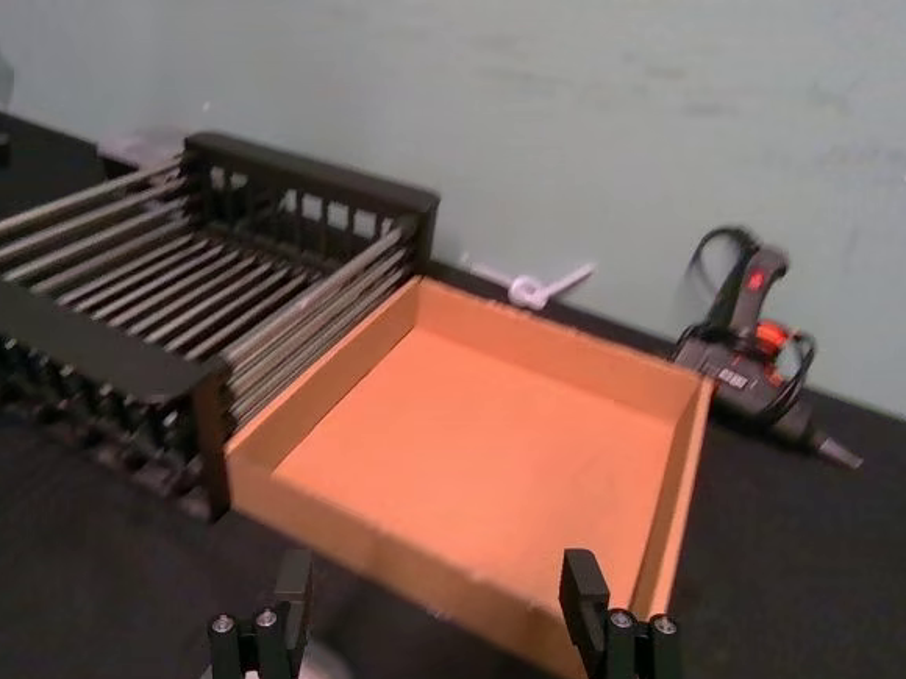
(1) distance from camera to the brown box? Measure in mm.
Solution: 362
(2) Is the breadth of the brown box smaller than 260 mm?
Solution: yes
